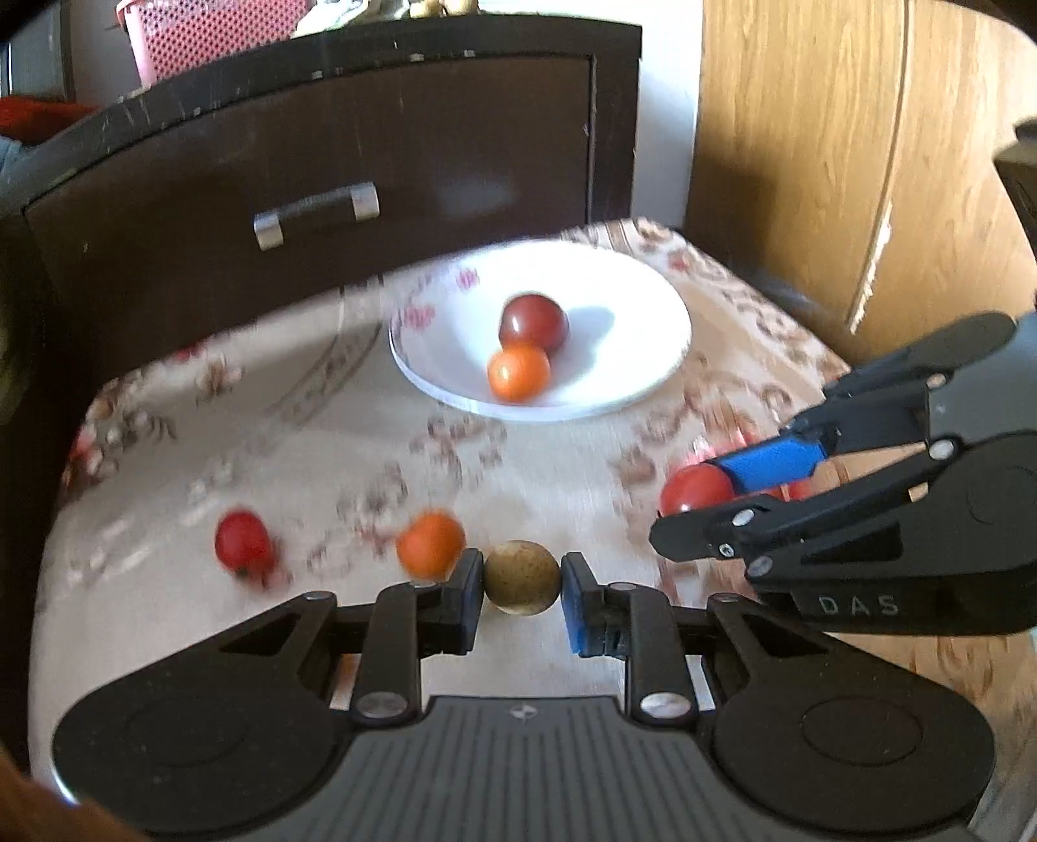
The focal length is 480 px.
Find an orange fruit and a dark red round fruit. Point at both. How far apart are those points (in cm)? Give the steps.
Orange fruit: at (430, 545), depth ≈ 19.6 cm
Dark red round fruit: at (531, 320), depth ≈ 27.1 cm
Offset in the image plane ≈ 12.2 cm
Depth offset = 27.1 - 19.6 = 7.5 cm
Straight-line distance = √(offset in the image plane² + depth offset²) = √(12.2² + 7.5²) = 14.3 cm
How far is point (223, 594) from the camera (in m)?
0.200
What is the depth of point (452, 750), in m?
0.050
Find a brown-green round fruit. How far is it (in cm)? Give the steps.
Location: (520, 574)
Edges: (522, 540), (522, 614)
Size in pixels = 614 - 540 = 74 px
Actual size ≈ 2.4 cm
Depth = focal length · actual size / size in pixels = 480 · 2.4 / 74 = 15.6 cm
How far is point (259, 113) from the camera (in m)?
0.230
